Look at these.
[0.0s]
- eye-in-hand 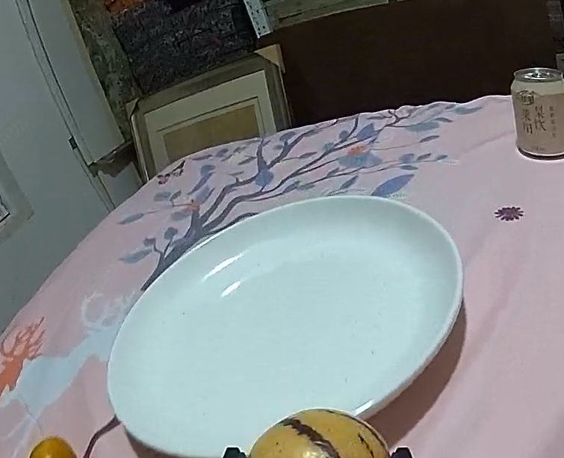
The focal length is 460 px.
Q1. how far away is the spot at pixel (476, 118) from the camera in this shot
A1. 57.1 centimetres.

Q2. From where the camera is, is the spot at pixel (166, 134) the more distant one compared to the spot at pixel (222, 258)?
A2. Yes.

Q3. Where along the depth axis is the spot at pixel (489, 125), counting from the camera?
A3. 54.2 centimetres.

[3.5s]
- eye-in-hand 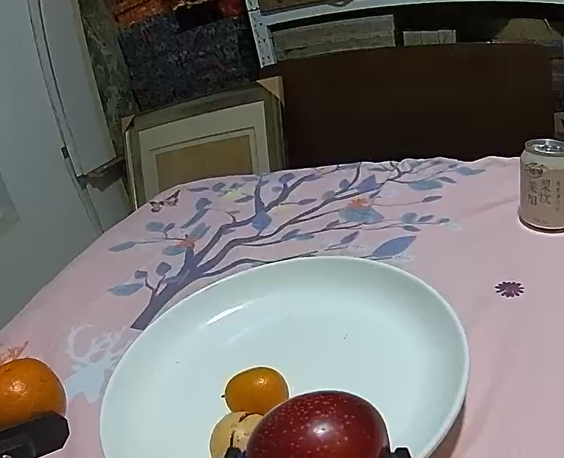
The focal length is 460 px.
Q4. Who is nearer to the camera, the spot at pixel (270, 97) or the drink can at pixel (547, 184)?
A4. The drink can at pixel (547, 184).

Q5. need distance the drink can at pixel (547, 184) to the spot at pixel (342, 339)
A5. 27.9 centimetres.

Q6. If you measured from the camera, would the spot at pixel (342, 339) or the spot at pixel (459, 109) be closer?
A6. The spot at pixel (342, 339).

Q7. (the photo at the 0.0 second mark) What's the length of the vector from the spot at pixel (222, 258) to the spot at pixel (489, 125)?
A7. 37.9 centimetres.

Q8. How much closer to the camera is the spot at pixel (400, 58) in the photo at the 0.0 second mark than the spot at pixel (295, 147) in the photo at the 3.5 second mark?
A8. 20.0 centimetres.

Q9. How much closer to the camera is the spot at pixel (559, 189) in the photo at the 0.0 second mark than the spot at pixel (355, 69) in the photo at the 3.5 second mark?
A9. 98.2 centimetres.

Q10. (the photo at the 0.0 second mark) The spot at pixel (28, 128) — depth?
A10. 141.2 centimetres.

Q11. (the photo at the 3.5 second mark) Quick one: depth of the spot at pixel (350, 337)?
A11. 34.0 centimetres.

